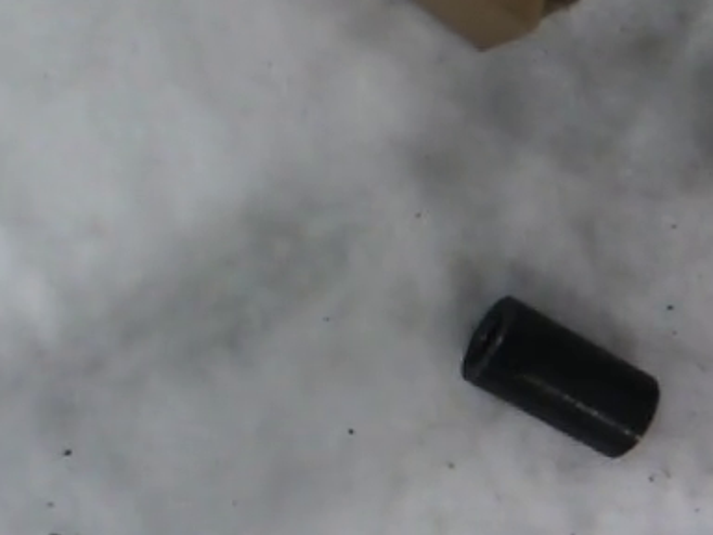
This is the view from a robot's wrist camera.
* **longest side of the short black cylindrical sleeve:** 1.4 in
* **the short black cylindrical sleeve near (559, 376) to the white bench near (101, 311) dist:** 3.2 in
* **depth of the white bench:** 6.4 in
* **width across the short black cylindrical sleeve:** 0.6 in
